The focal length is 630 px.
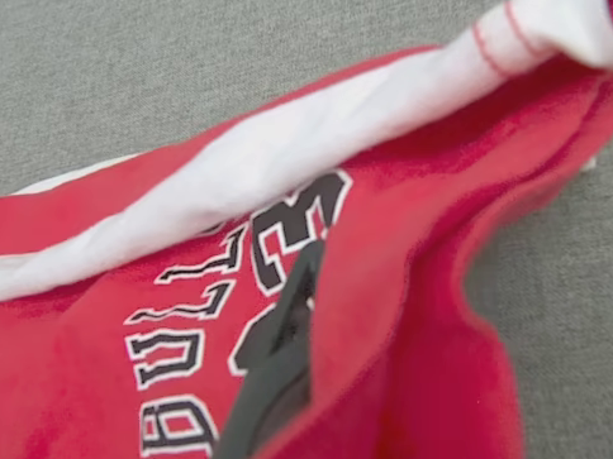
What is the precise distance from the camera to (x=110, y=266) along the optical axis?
0.508 feet

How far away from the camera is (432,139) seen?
0.103 m

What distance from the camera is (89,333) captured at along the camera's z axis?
14.9 centimetres

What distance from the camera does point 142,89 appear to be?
0.243 meters

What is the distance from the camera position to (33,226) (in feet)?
0.598

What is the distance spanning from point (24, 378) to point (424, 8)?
0.159m

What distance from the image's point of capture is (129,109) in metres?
0.240

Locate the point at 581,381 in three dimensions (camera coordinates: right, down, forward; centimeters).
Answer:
(6.2, 3.4, 14.4)

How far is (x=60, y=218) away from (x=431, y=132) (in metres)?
0.119

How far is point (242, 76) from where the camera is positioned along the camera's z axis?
0.222 m

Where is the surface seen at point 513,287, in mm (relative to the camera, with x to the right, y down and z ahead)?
(51, 14, 156)

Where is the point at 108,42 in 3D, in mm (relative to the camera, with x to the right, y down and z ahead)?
(-85, -80, 266)

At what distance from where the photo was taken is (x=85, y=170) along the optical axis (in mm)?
228

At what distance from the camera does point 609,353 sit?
0.469 feet

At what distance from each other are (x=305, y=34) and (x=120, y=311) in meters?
0.121
